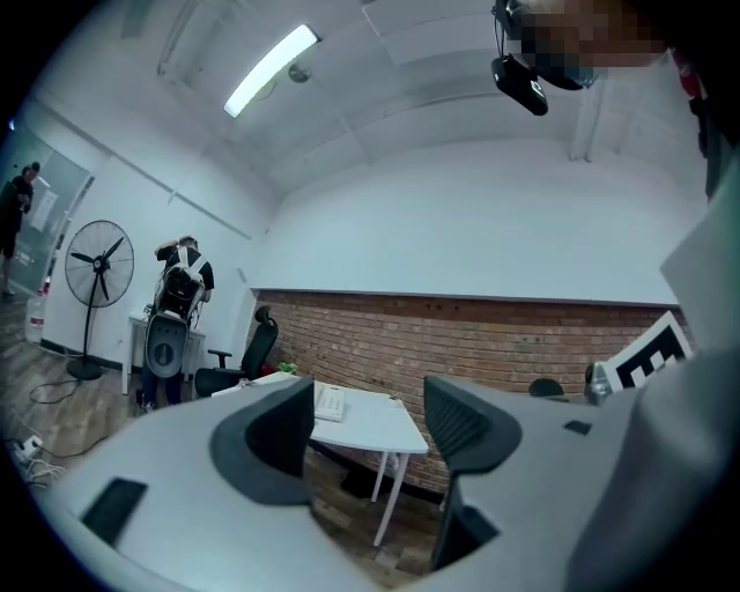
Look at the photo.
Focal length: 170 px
From where the picture was taken, the spot at pixel (x=340, y=140) is about 1.6 metres away.
The distance from the camera to the spot at pixel (x=446, y=288) is 1.0 metres.
The camera's distance to the spot at pixel (x=368, y=367) is greater than its distance to the spot at pixel (x=327, y=423) by 0.7 metres.
From the viewpoint of this photo, the spot at pixel (x=230, y=333) is 1.9 metres away.
The picture puts the spot at pixel (x=287, y=148) at a depth of 1.8 metres.
Seen from the camera, the spot at pixel (x=399, y=408) lies at a depth of 0.8 metres.
The 3D distance between the spot at pixel (x=399, y=408) and the spot at pixel (x=368, y=367) comes to 0.5 metres.
